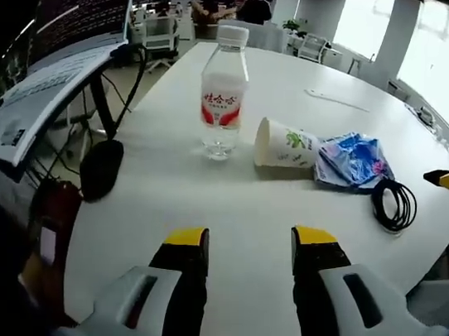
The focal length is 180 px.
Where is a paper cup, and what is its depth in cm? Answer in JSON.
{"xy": [281, 146], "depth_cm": 21.7}
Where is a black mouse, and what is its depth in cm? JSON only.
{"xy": [100, 164], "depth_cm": 17.5}
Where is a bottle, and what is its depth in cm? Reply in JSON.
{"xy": [225, 75], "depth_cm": 16.5}
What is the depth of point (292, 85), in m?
0.529
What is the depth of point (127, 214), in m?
0.160
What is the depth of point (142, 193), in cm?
18.6
